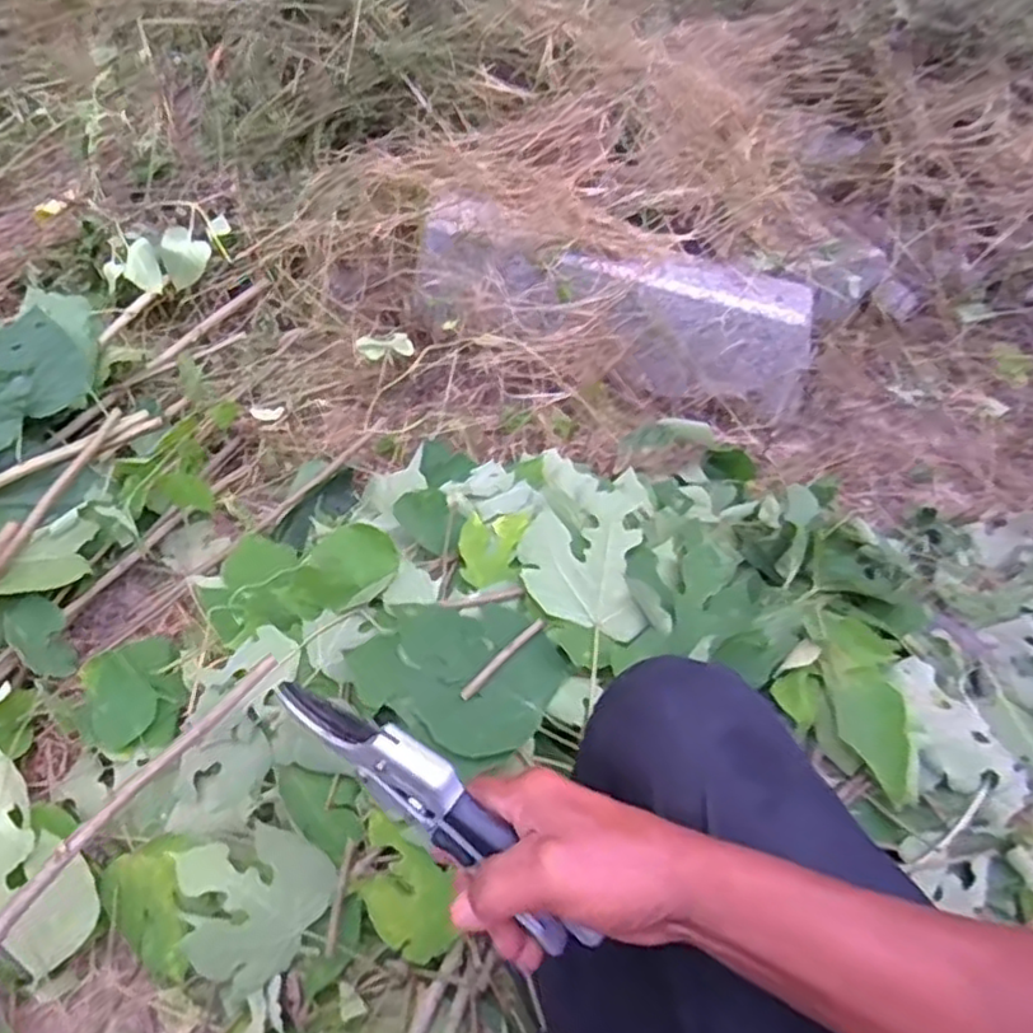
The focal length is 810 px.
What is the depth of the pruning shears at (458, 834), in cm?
40.9
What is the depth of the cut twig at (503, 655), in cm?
75.6
